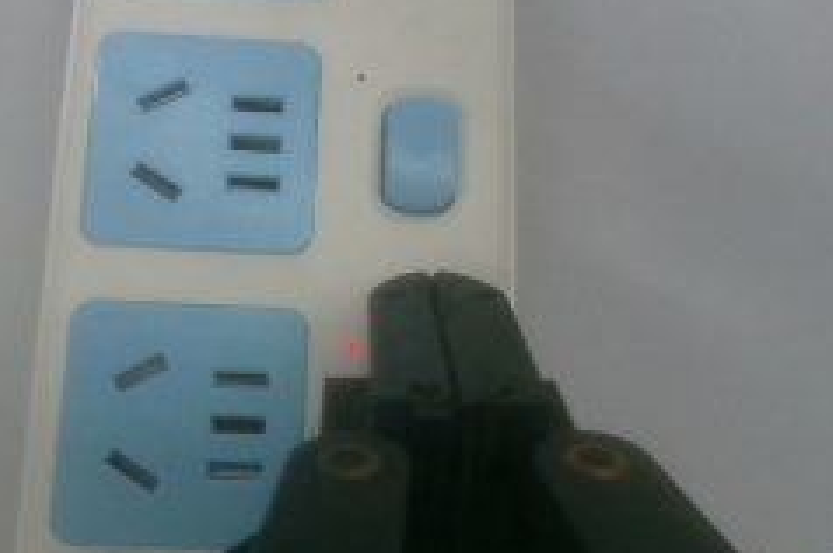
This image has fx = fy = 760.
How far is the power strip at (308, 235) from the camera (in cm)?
11.4
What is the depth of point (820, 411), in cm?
14.7
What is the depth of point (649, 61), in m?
0.157
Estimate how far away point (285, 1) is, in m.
0.121
